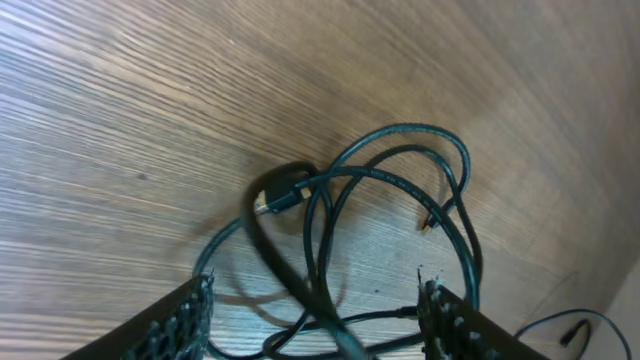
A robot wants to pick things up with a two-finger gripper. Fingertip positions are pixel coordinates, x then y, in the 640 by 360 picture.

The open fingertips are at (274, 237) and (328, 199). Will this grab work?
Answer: No

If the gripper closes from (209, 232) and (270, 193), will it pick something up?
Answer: No

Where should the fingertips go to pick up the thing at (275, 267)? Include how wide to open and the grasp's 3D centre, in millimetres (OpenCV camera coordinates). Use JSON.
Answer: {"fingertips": [[231, 264], [290, 223]], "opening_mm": 44, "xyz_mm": [-38, 40, 206]}

